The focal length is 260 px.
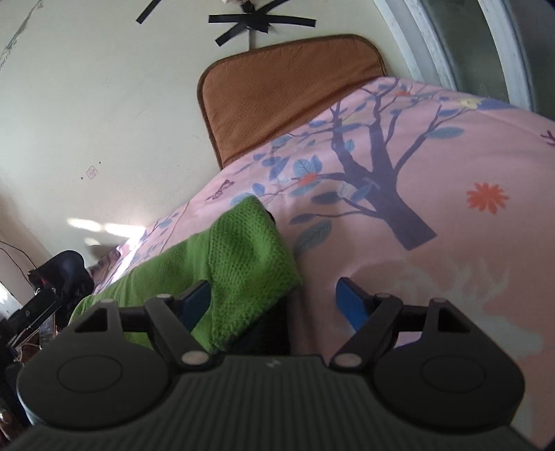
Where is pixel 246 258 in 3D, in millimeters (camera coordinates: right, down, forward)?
(-18, 24, 180)

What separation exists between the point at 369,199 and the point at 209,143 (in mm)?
398

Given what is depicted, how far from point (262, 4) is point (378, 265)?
1.633 feet

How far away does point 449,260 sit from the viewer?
123mm

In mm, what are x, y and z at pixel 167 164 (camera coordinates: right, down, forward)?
(-229, -129, 521)

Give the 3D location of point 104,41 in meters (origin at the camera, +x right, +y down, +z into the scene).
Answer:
(-0.352, -0.384, 0.354)

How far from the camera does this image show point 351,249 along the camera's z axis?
17.6cm

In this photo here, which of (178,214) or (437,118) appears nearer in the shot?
(437,118)

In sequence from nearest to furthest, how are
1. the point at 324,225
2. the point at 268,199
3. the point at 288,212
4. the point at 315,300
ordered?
1. the point at 315,300
2. the point at 324,225
3. the point at 288,212
4. the point at 268,199

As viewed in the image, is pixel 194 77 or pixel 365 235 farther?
pixel 194 77

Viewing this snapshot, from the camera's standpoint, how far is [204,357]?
0.188 feet

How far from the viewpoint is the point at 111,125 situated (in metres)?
0.46

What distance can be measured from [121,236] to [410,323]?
69.5 cm

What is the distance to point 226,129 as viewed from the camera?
1.572 ft

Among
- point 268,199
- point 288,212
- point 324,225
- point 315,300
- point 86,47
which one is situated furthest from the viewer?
point 86,47

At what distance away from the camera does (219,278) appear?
0.591 feet

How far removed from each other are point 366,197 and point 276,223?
0.09 meters

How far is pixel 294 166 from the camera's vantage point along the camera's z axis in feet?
1.07

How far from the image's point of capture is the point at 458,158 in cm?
17.1

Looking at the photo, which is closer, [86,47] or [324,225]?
[324,225]

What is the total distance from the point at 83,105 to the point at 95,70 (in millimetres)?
87

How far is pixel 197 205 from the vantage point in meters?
0.49

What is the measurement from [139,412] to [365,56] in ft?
1.87
